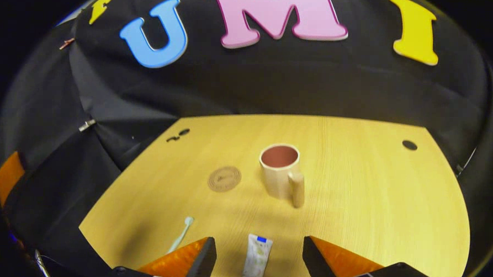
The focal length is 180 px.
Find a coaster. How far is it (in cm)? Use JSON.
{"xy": [224, 179], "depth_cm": 45.4}
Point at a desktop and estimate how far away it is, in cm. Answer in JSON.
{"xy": [371, 201], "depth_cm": 30.7}
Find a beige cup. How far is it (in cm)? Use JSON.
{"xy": [281, 172], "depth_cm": 31.8}
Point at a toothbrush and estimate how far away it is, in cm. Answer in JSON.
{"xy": [179, 240], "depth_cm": 31.8}
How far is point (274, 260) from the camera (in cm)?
26.0
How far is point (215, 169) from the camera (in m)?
0.49
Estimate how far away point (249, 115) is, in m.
0.73
